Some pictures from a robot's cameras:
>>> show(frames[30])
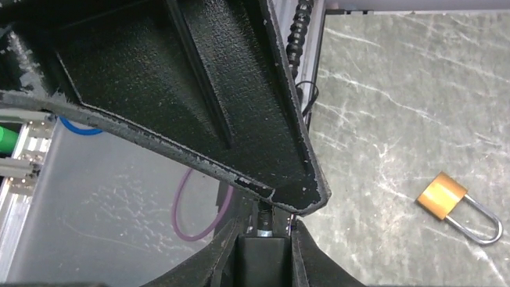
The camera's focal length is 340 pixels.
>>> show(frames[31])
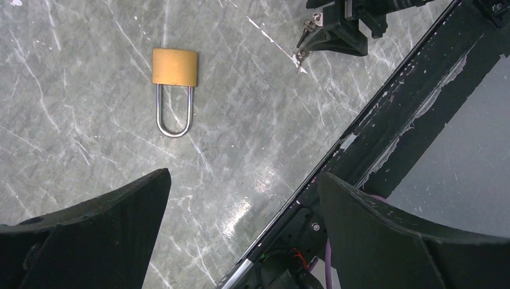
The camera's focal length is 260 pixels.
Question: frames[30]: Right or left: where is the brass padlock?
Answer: right

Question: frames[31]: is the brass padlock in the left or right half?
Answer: left

